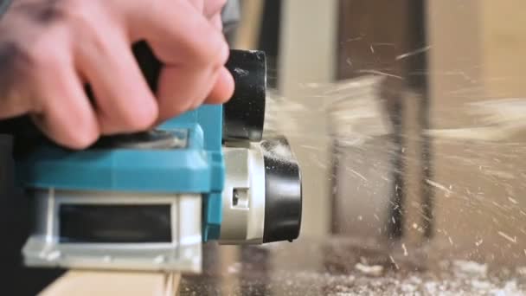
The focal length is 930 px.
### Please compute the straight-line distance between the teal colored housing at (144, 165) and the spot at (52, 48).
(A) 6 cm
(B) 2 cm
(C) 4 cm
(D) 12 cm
(D)

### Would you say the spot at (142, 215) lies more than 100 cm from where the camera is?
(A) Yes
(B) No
(B)

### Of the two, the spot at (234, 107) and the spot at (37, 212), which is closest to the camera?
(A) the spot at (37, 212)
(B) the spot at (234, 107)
(A)

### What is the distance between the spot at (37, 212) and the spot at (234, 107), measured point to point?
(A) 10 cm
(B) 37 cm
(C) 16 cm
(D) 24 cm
(D)

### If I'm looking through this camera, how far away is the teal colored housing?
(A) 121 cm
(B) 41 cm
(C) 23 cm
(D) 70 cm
(D)

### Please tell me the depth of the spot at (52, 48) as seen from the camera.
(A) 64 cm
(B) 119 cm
(A)

